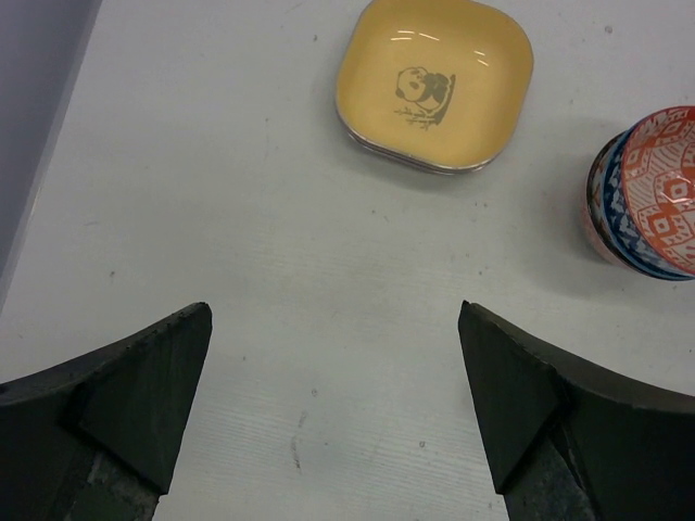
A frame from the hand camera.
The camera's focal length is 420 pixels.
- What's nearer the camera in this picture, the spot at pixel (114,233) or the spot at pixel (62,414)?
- The spot at pixel (62,414) is closer to the camera.
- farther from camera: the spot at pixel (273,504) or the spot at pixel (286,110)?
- The spot at pixel (286,110) is farther.
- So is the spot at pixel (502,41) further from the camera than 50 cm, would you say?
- Nope.
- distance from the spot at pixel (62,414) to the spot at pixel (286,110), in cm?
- Best guess: 34.0 cm.
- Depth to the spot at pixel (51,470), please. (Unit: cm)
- 7.2 cm or so.
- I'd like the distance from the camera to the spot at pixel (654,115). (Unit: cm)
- 27.6 cm or so.
